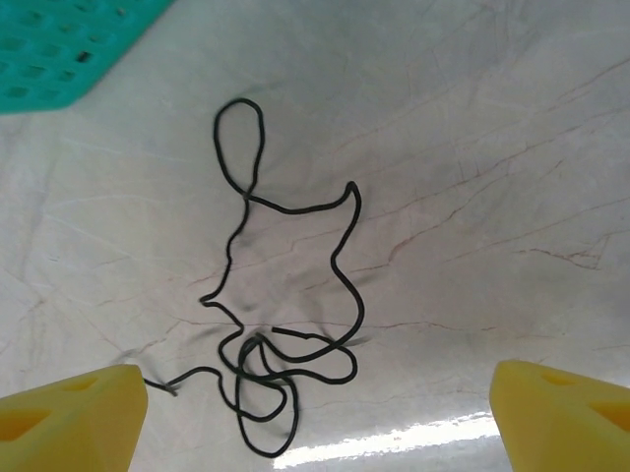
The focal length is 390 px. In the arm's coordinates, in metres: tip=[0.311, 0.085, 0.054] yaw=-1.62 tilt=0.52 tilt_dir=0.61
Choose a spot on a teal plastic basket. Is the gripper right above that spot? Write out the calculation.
Teal plastic basket: pixel (60, 44)
Where the gripper would land: (357, 331)
Error right in the picture ≈ -0.089 m
Error up in the picture ≈ 0.097 m
Picture right, in the arm's axes = (cos(yaw), sin(yaw)) = (cos(-1.62), sin(-1.62)) = (-0.049, -0.999)
Picture up, in the arm's axes = (-sin(yaw), cos(yaw)) = (0.999, -0.049)
Move = error right × picture right + error up × picture up = -0.089 × (-0.049, -0.999) + 0.097 × (0.999, -0.049) = (0.101, 0.084) m
Target = tip + move = (0.311, 0.085) + (0.101, 0.084) = (0.412, 0.169) m
Distance to move = √(0.101² + 0.084²) = 0.131 m
Lined up (within 0.02 m)? 0.131 ≥ 0.02, so no
